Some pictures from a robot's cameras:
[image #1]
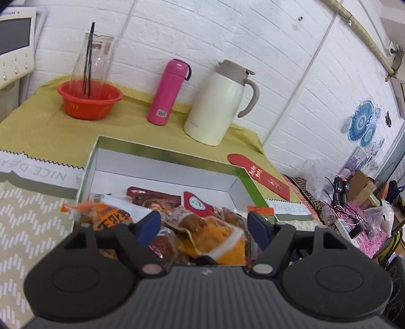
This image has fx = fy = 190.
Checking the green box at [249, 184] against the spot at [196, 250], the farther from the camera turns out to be the green box at [249, 184].
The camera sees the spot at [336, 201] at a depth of 92.8 cm.
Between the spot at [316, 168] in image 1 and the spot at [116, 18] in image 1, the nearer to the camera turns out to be the spot at [116, 18] in image 1.
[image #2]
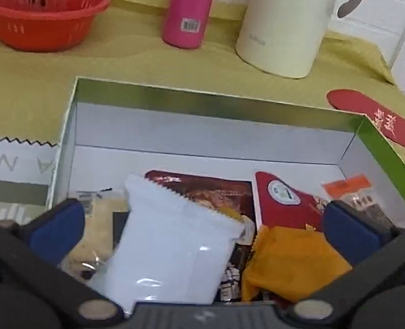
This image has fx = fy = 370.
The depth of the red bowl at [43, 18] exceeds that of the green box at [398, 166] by 6.9 cm.
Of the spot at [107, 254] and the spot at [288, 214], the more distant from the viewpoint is the spot at [288, 214].
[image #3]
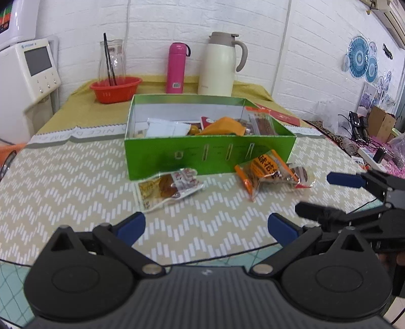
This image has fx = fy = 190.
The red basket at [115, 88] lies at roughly 47.7 cm from the camera.
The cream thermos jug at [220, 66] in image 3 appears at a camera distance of 59.2 cm.
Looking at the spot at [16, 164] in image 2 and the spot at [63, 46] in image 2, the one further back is the spot at [63, 46] in image 2.
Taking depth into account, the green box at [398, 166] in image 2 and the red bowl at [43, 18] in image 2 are 40.1 cm apart.
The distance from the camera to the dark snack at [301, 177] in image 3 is 27.8 cm.
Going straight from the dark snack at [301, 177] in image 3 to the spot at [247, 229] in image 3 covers 13.2 cm.
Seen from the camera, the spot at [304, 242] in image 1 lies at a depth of 8.7 cm.
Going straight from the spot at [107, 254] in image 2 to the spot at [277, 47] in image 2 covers 41.8 cm.
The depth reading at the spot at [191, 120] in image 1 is 55.7 cm.
